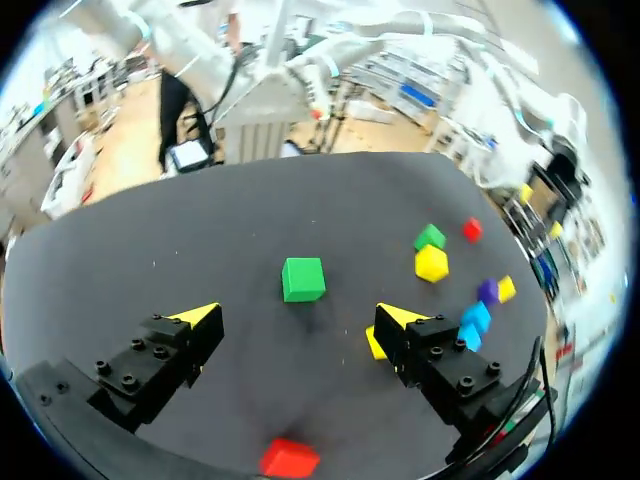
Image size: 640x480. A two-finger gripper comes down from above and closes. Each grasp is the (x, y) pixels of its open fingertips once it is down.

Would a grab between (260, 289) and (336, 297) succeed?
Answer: Yes

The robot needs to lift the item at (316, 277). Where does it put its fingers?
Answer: [[270, 285], [326, 283]]

